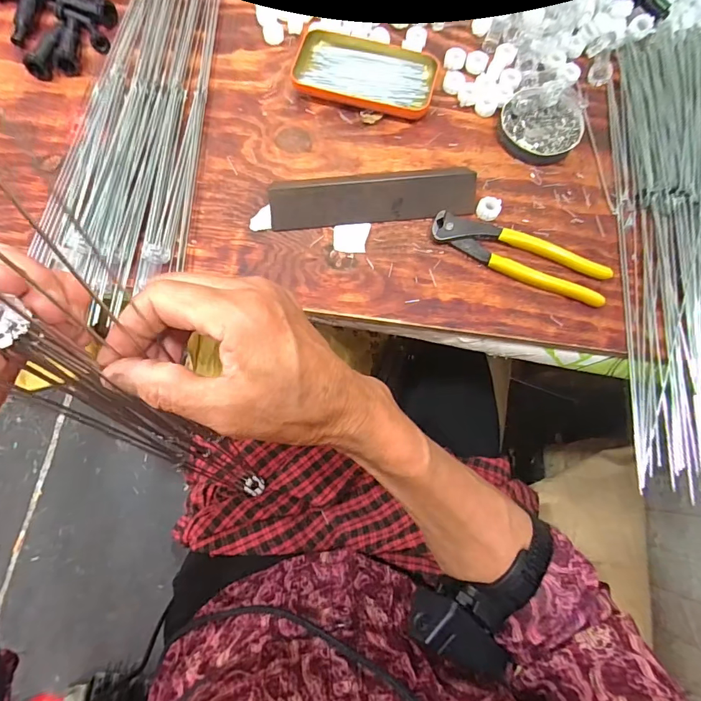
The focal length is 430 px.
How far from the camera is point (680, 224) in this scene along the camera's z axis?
0.404m

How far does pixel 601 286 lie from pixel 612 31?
288mm

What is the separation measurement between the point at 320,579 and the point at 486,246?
35.2cm

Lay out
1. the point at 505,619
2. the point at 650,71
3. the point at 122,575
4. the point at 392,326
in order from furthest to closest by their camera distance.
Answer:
1. the point at 122,575
2. the point at 650,71
3. the point at 392,326
4. the point at 505,619

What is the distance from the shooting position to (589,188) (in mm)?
432

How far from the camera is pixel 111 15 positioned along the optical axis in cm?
48.1

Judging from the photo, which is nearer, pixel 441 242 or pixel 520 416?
pixel 441 242

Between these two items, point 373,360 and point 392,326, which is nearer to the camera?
point 392,326

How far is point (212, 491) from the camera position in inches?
20.02

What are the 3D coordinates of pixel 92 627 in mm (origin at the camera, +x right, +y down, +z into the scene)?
(-587, 629, 986)

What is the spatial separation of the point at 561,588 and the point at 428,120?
431 mm

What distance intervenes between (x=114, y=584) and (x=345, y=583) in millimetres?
891

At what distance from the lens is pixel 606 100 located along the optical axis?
1.504 ft

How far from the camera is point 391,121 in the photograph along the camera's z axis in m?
0.451

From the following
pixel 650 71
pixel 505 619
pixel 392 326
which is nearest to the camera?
pixel 505 619

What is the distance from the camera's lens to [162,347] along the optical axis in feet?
0.773

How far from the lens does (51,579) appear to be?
997 mm

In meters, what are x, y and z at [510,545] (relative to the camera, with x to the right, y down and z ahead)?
(0.096, 0.117, 0.262)

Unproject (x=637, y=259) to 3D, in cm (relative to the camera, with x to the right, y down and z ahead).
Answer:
(27.1, -8.6, 40.9)

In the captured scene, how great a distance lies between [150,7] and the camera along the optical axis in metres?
0.474

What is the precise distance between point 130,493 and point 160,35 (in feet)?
3.179

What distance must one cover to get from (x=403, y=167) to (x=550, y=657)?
0.410 meters

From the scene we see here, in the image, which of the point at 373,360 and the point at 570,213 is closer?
the point at 570,213
